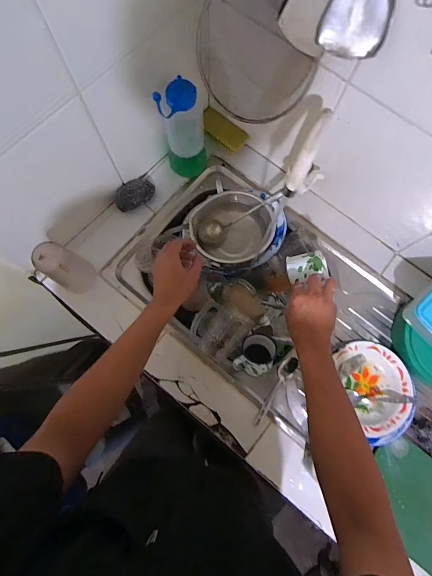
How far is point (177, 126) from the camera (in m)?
0.66
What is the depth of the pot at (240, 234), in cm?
74.9
